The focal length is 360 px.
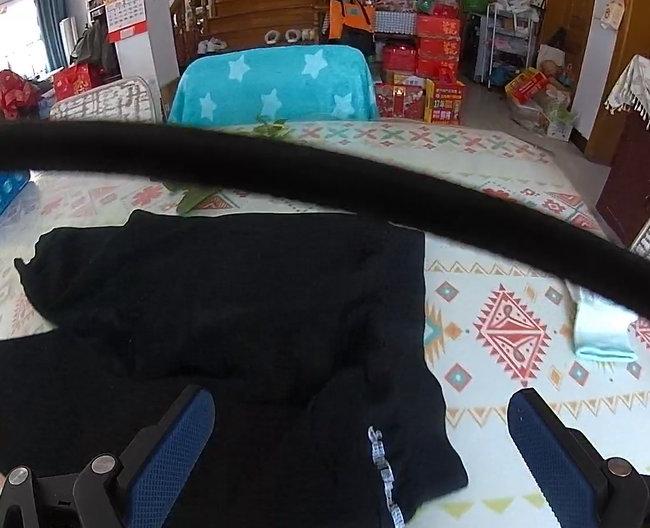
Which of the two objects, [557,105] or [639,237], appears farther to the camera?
[557,105]

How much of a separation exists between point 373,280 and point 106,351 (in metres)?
0.246

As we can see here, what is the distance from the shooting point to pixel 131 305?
301mm

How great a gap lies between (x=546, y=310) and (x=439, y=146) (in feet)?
1.118

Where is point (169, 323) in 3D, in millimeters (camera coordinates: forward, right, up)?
(269, -128, -47)

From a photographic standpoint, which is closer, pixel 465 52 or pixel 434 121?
pixel 434 121

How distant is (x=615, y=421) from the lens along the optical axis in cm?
20.0

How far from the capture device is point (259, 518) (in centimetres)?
16.7

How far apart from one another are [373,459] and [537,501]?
0.426 feet

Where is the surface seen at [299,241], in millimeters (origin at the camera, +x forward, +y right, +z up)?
(356, -25, 23)

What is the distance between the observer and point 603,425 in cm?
20.0

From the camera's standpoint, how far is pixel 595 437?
19.5cm

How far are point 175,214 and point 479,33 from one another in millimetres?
4061

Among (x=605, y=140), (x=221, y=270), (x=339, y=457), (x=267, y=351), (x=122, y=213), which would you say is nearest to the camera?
(x=339, y=457)

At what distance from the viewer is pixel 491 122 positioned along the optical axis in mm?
2510

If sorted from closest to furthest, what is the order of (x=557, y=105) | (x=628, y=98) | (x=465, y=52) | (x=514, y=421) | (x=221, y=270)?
(x=514, y=421)
(x=221, y=270)
(x=628, y=98)
(x=557, y=105)
(x=465, y=52)

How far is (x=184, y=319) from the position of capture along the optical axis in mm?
273

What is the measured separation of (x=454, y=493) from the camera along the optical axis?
0.622 ft

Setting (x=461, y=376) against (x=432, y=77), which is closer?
(x=461, y=376)

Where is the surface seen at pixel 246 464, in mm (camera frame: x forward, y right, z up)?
(208, -56, -134)

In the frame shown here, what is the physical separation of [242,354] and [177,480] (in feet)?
0.556

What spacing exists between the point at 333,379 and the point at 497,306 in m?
0.174

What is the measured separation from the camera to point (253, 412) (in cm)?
23.6
